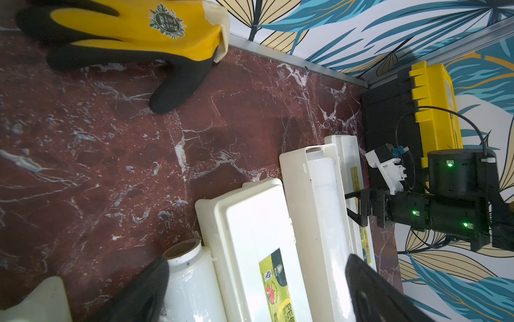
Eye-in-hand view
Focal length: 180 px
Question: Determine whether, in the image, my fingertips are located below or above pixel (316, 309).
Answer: The fingertips appear above pixel (316, 309) in the image.

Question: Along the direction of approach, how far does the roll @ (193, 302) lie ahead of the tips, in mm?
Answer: Estimated 34 mm.

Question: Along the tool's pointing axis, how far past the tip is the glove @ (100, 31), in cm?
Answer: I'd say 15.1 cm.

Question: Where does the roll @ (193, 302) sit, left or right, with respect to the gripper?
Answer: From what I can see, left.

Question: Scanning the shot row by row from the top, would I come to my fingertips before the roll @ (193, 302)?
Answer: Yes.

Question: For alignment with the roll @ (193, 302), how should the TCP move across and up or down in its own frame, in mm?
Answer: Move the gripper 60 mm to the left and 103 mm down.

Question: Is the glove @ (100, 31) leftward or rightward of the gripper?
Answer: Should be left.

